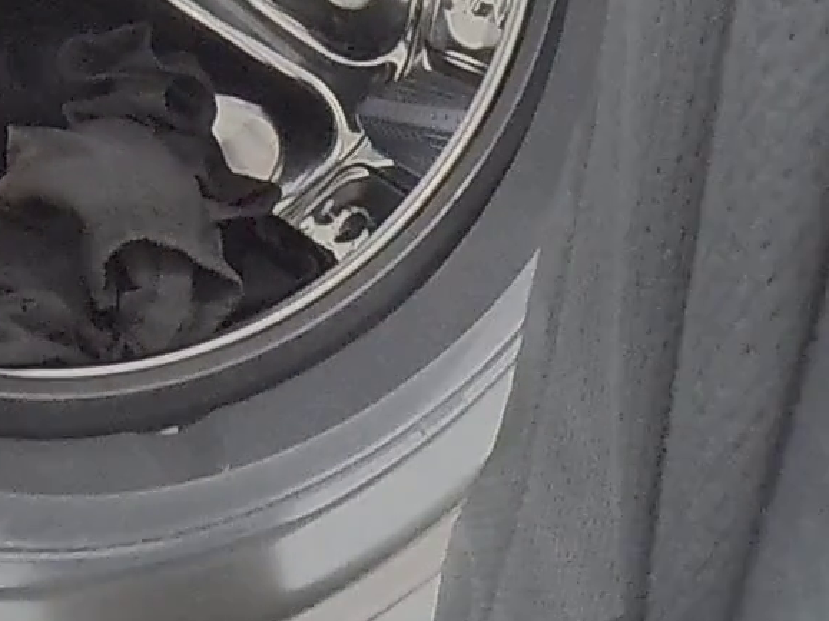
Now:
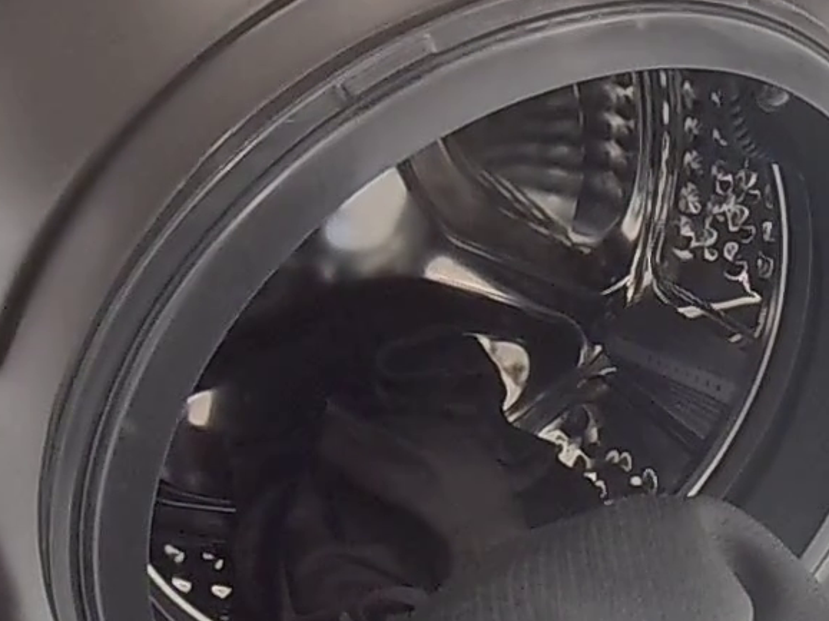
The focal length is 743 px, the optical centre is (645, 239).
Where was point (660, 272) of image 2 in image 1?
[430, 36]
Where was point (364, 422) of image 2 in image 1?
[41, 136]
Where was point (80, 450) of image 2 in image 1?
moved
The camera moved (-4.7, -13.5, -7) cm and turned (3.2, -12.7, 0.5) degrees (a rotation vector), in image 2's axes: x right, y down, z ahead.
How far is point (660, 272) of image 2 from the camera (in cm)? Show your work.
Match in image 1: (430, 36)
Lens distortion: too large to triangulate
Estimated depth: about 59.2 cm
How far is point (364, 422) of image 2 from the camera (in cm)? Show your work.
Match in image 1: (41, 136)
Lens distortion: too large to triangulate
Estimated depth: about 41.1 cm
